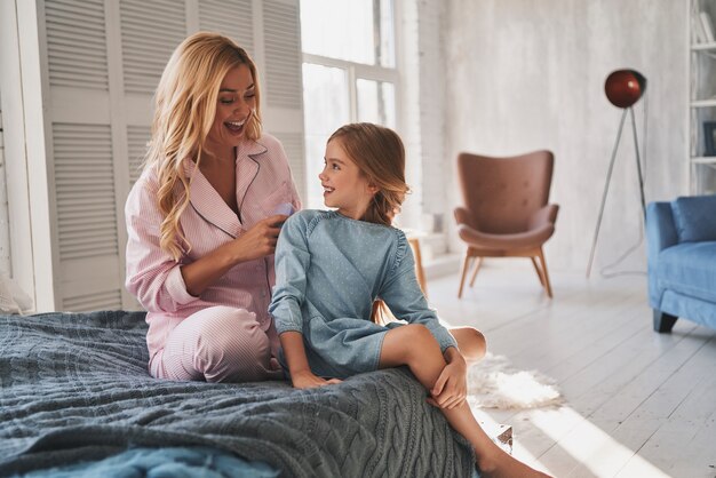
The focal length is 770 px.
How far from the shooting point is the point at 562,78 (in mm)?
5859

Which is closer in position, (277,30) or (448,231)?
(277,30)

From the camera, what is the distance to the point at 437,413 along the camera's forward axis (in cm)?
162

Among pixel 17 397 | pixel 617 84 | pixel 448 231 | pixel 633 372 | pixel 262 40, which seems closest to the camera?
pixel 17 397

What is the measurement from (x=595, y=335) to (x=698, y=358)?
1.94ft

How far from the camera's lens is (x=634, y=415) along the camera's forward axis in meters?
2.60

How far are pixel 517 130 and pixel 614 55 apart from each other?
0.92 m

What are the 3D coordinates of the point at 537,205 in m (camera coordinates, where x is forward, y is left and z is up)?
(5.29, -1.23, 0.23)

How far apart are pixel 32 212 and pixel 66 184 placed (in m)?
0.17

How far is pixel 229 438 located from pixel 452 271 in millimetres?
5059

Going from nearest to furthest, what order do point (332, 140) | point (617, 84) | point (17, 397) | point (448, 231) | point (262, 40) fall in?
1. point (17, 397)
2. point (332, 140)
3. point (262, 40)
4. point (617, 84)
5. point (448, 231)

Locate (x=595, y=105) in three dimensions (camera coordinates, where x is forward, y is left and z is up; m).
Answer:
(5.72, -1.76, 0.99)

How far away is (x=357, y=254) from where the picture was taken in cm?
179

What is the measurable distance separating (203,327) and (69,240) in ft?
5.56

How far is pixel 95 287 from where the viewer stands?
3.24 meters

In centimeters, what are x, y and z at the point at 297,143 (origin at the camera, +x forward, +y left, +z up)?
(427, 33, 53)

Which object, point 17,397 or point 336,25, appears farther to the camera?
point 336,25

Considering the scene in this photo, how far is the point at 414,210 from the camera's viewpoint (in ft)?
20.6

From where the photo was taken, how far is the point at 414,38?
6.08 meters

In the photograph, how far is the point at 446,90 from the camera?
6434 mm

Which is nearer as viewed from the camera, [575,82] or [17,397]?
[17,397]

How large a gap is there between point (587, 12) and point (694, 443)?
4.15 meters

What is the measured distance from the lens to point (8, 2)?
3090mm
